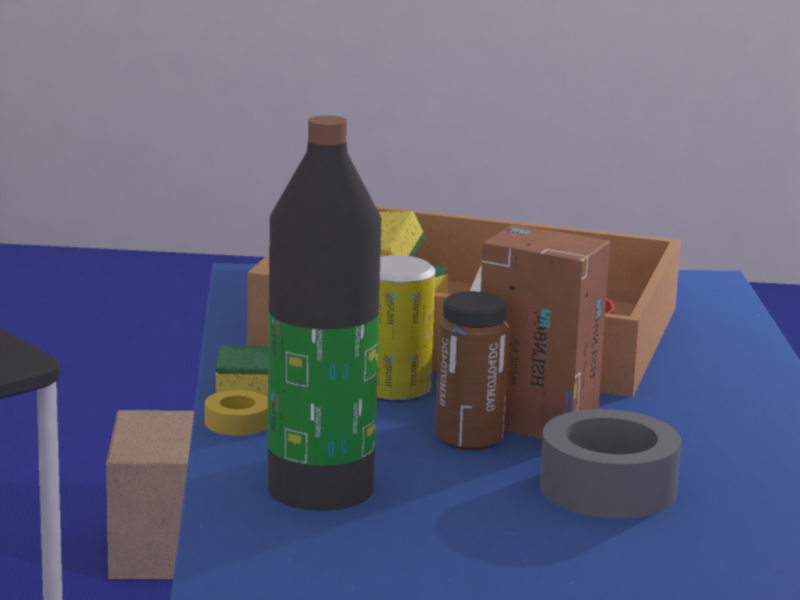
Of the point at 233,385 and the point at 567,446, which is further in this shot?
the point at 233,385

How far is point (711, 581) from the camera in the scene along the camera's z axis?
1509 millimetres

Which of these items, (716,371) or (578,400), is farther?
(716,371)

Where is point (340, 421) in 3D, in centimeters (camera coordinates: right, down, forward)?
(-4.7, 9.6, 158.1)

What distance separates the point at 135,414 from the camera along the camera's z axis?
3354 millimetres

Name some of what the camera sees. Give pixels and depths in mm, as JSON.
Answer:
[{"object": "jar", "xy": [472, 370], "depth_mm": 1695}, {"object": "bottle", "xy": [323, 329], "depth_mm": 1552}]

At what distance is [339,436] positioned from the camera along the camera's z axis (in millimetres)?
1585

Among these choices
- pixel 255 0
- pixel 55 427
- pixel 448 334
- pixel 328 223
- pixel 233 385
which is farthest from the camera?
pixel 255 0

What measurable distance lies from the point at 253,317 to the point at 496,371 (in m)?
0.328

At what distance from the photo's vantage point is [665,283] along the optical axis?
1.988m

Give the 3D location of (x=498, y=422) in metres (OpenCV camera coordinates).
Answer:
(0.085, 0.106, 1.723)

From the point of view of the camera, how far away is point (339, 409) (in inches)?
62.11

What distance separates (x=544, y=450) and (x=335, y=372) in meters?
0.195

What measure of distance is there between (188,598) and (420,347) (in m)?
0.430

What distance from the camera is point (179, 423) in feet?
10.903

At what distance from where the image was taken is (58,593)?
299.8 cm

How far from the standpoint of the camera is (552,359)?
1726mm

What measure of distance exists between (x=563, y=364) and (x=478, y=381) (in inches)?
3.12
